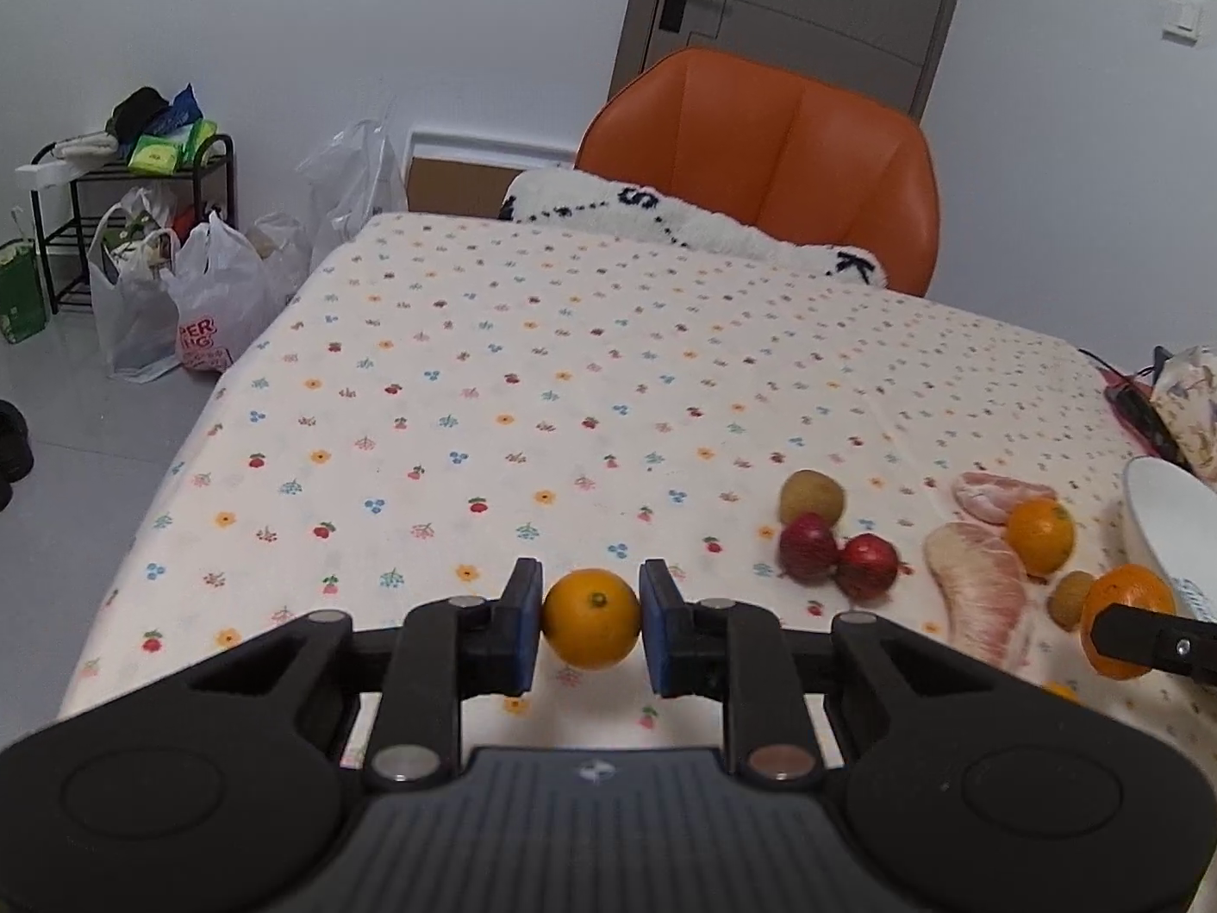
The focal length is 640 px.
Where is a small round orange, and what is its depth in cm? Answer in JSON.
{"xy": [589, 607], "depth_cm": 12.9}
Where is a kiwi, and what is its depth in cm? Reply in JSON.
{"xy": [808, 490], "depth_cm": 24.4}
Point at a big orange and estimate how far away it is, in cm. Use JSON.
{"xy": [1129, 584], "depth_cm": 16.8}
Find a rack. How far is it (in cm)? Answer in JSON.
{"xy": [76, 229], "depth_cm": 137.8}
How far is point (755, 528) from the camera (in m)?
0.250
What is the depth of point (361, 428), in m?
0.252
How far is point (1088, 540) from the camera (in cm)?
28.6
